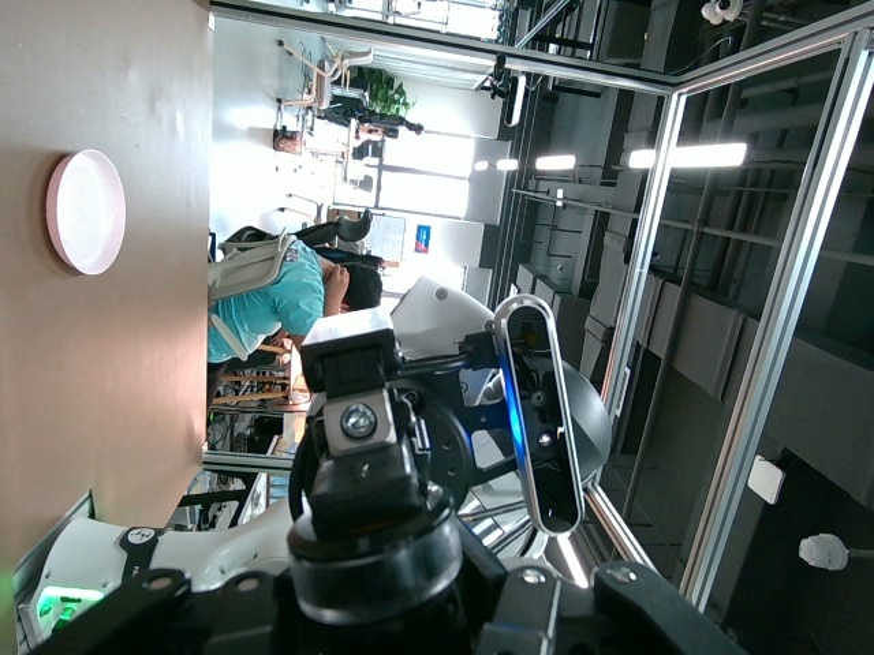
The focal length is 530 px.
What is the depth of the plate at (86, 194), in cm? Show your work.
Physical size ≈ 17.8 cm
Edges: (86, 150), (86, 273)
Size in the image = 273 - 150 = 123 px
Depth = focal length * physical size / size in the image = 530 * 17.8 / 123 = 76.7 cm
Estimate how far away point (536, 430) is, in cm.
20.0
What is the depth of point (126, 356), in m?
0.968
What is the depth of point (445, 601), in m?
0.097
